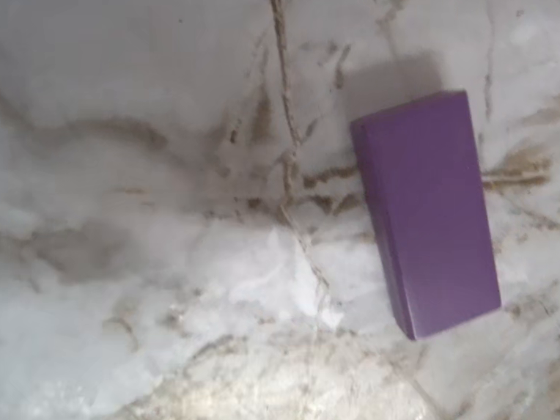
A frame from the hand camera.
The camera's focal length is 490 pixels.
Width of the purple block at x=417, y=150 please. In inches, please. 1.2 in
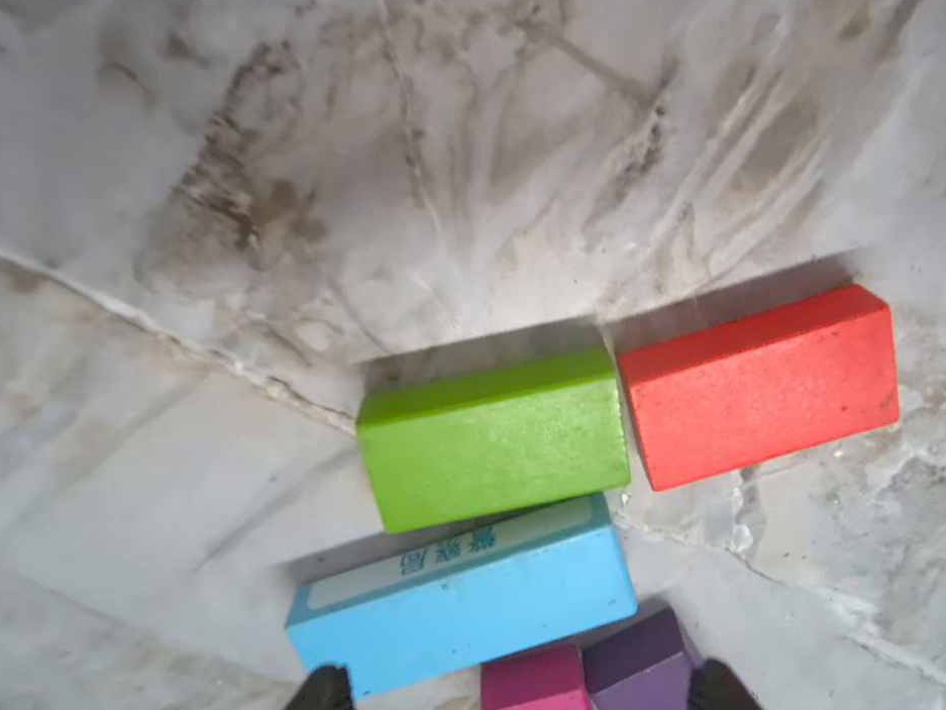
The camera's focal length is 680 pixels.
Width of the green block at x=498, y=441 please. In inches, please. 1.2 in
